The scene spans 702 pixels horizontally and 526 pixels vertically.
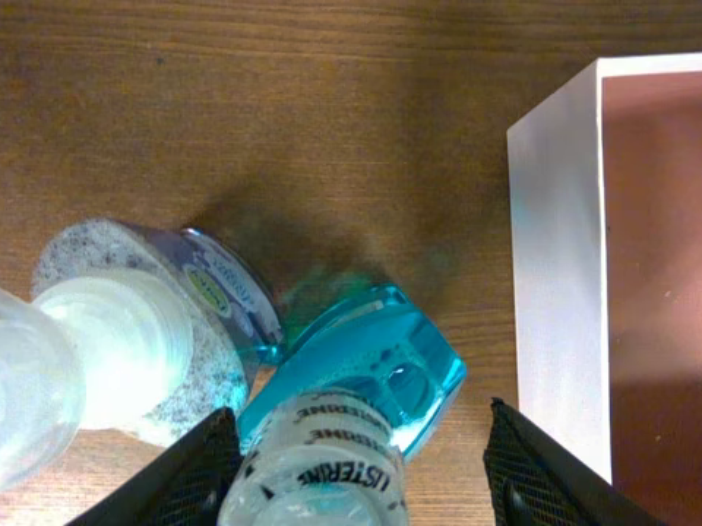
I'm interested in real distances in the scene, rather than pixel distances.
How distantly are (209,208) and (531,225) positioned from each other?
0.159m

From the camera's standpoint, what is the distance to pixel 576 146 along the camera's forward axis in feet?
0.530

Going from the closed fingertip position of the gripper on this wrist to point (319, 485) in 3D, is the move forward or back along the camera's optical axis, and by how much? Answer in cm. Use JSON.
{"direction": "back", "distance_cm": 1.7}

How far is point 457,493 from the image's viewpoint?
0.248 m

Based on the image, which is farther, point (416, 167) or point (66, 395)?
point (416, 167)

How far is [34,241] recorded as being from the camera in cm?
25.2

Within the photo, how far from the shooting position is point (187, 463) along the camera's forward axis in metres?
0.071

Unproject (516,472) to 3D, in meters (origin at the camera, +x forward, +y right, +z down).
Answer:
(0.076, 0.027, 0.034)

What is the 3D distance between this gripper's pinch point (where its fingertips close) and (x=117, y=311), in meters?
0.070

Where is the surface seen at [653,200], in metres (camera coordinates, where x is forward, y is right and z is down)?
(0.240, 0.157, -0.032)

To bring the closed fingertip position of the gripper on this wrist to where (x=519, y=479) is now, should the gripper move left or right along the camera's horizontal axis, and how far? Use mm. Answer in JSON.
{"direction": "right", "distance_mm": 25}

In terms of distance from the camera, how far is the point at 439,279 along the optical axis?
0.245 metres

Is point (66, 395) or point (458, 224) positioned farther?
point (458, 224)

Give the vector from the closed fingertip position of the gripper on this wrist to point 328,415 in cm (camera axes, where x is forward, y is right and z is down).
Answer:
(-0.2, -0.7, -0.4)

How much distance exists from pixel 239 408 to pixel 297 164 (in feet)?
0.442

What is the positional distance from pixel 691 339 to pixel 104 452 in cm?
31.4

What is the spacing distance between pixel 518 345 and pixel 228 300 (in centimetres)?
14.8

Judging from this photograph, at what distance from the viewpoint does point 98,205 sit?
25.0cm

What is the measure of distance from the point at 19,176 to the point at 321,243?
16.2cm

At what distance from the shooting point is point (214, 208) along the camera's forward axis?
248mm

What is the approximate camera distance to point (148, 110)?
24.8 centimetres

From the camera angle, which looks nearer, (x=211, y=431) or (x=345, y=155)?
(x=211, y=431)

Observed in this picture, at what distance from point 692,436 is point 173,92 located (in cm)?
32.6

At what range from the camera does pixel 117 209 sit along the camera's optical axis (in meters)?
0.250

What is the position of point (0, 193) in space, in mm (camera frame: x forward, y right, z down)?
(253, -183, -36)
